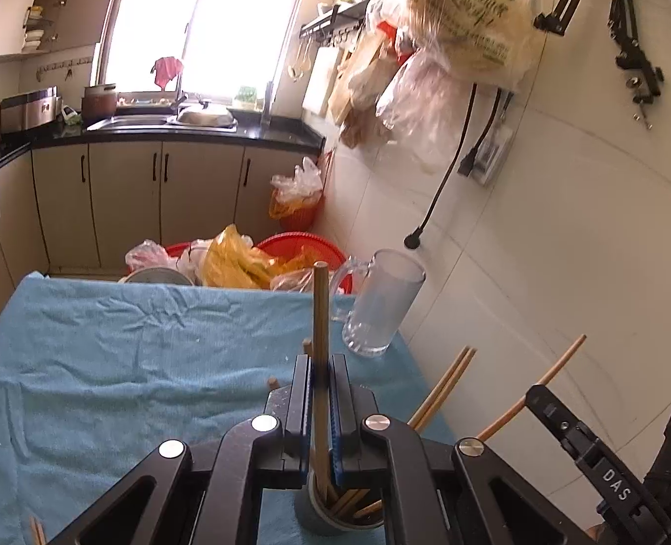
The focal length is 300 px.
Query: Is the wooden chopstick seen at (321, 332) farther from the camera than the dark round holder cup seen at (323, 523)?
(1) No (2) Yes
Result: 1
Query: Which lies at a shorter distance from the camera: the surface at (198, 357) or the surface at (387, 168)?
(1) the surface at (198, 357) (2) the surface at (387, 168)
Result: 1
Query: Depth check: which is nearer the camera, the surface at (544, 177) or the surface at (439, 481)?
(1) the surface at (439, 481) (2) the surface at (544, 177)
Result: 1
